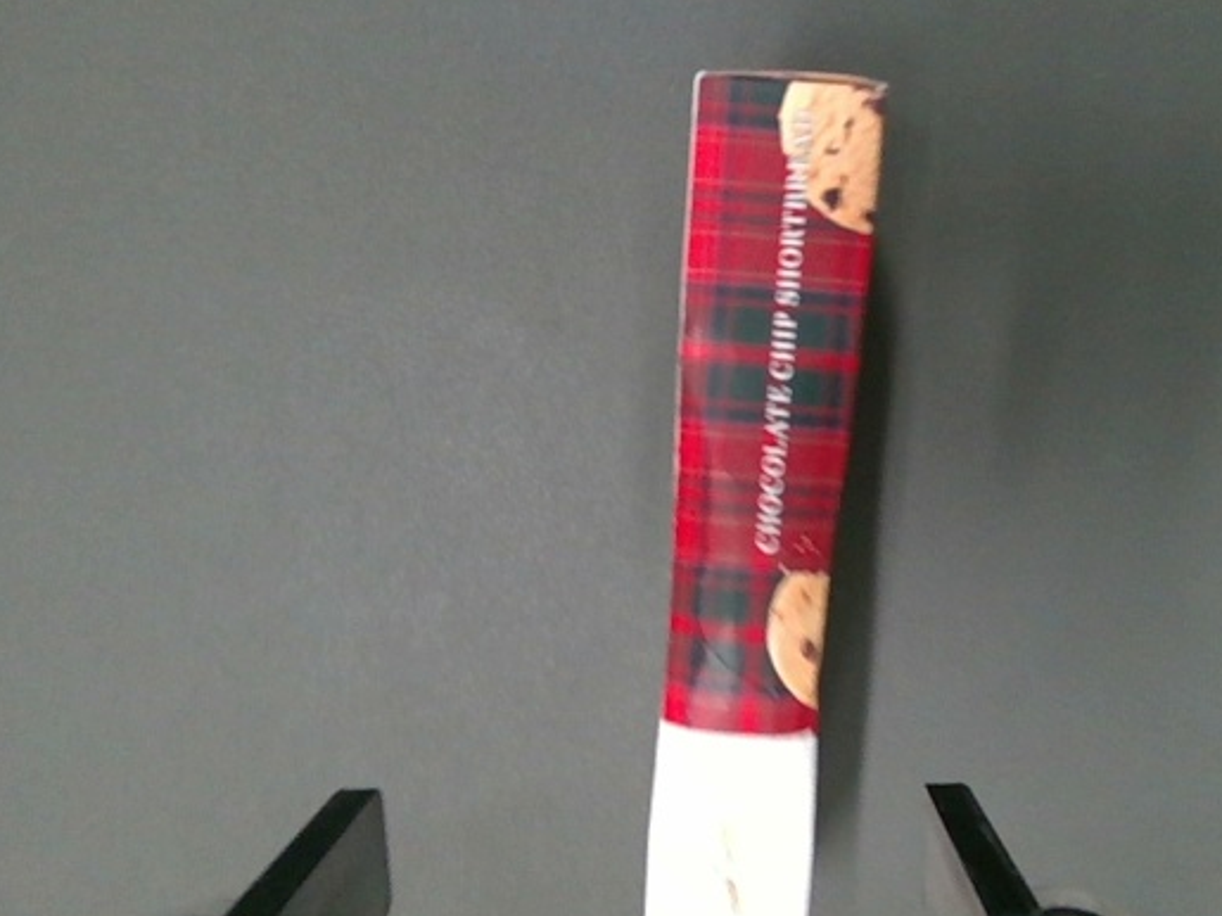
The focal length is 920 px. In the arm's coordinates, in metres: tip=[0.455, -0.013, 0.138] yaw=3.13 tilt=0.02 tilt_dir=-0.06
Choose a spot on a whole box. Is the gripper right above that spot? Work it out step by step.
Whole box: pixel (767, 459)
Spot straight below the gripper: (664, 689)
Gap right in the image ≈ 0.024 m
Gap up in the image ≈ 0.053 m
Image right, in the arm's axes = (cos(yaw), sin(yaw)) = (cos(3.13), sin(3.13)) = (-1.000, 0.012)
Image up, in the arm's axes = (-sin(yaw), cos(yaw)) = (-0.012, -1.000)
Move = gap right × image right + gap up × image up = 0.024 × (-1.000, 0.012) + 0.053 × (-0.012, -1.000) = (-0.025, -0.053) m
Target = tip + move = (0.455, -0.013) + (-0.025, -0.053) = (0.430, -0.066) m
Distance to move = √((-0.025)² + (-0.053)²) = 0.059 m
Lined up (within 0.02 m)? 0.059 ≥ 0.02, so no
